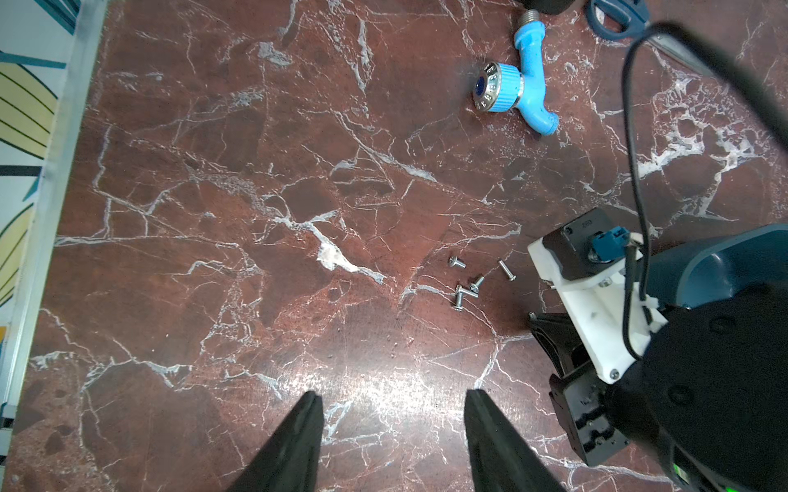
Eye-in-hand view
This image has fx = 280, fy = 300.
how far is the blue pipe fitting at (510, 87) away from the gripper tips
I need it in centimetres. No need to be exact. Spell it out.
twenty-six centimetres
